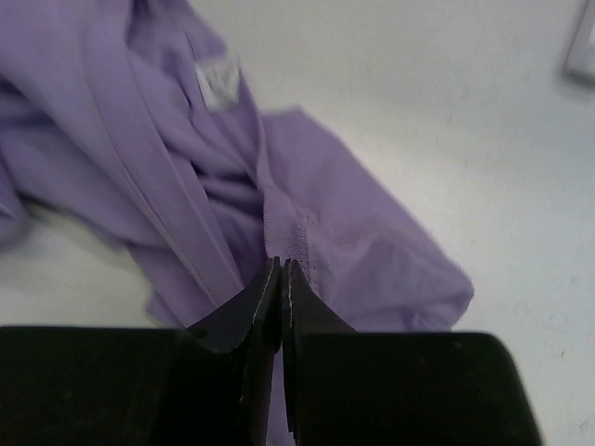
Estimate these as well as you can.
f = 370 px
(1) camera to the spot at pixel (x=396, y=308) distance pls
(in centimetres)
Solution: 18.4
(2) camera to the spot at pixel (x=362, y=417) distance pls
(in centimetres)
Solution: 3.0
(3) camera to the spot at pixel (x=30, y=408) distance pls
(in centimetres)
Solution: 3.0
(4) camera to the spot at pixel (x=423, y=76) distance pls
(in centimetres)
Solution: 24.0
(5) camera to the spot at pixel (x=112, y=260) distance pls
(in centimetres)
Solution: 20.4
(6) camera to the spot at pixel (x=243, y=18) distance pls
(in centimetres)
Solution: 24.2
